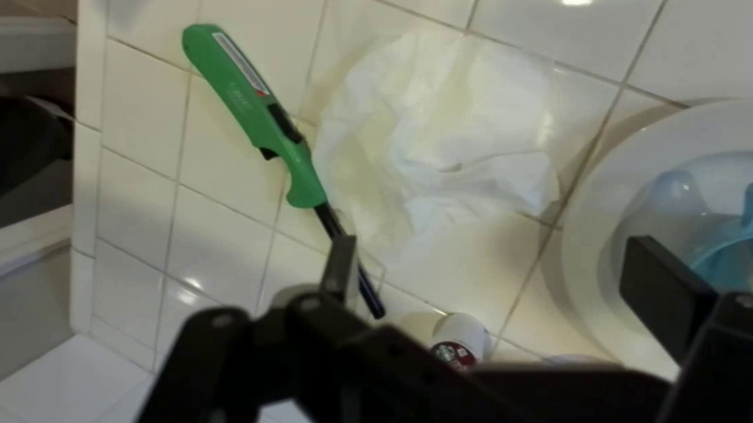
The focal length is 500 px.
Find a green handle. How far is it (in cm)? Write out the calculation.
Position in the image: (214, 53)
Opposite edges: (196, 25), (319, 204)
Size in pixels = sqrt((319 - 196)**2 + (204 - 25)**2) = 217 px
Physical size ~ 17.4 cm
Distance from the camera = focal length * physical size / size in pixels = 500 * 17.4 / 217 = 40.1 cm
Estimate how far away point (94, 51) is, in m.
0.47
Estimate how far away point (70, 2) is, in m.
1.56
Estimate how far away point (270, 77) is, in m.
0.41
